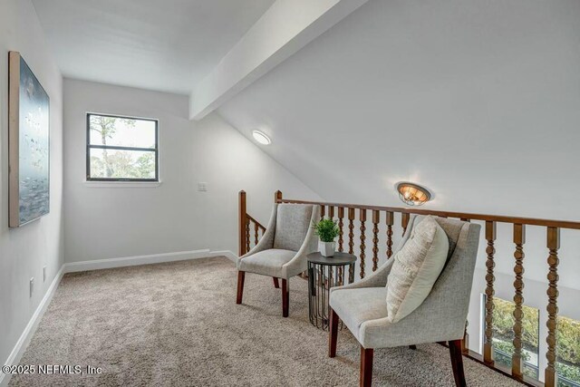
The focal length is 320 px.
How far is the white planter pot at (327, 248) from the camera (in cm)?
249.4
